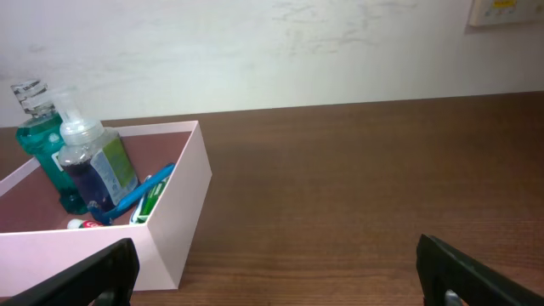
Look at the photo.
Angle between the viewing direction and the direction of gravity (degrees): 58
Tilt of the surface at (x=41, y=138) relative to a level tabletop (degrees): 73
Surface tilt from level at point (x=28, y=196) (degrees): 90
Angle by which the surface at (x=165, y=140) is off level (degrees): 90
